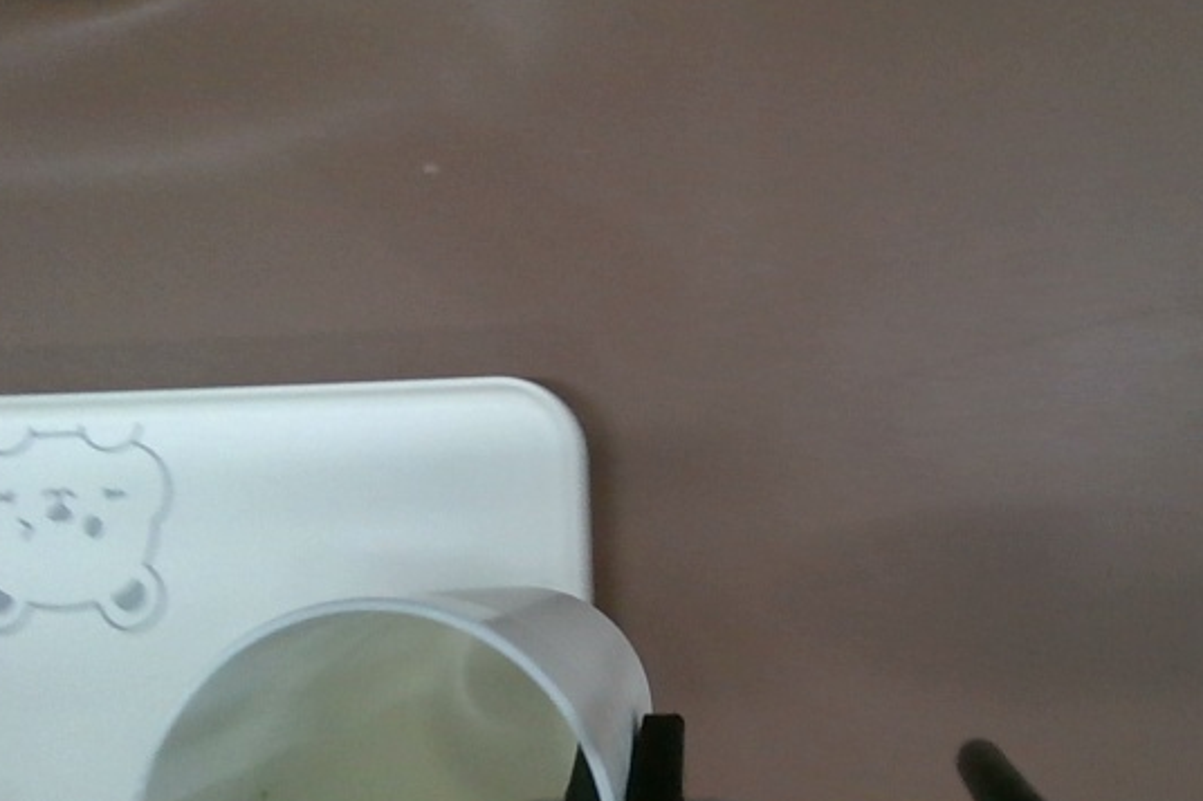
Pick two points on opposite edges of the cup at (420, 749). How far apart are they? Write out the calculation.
Real size ~ 8.3 cm
Edge pixels: (141, 790), (638, 718)
Size in pixels = sqrt((638 - 141)**2 + (790 - 718)**2) = 502 px
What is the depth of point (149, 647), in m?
0.38
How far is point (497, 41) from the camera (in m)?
0.36
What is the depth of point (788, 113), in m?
0.35
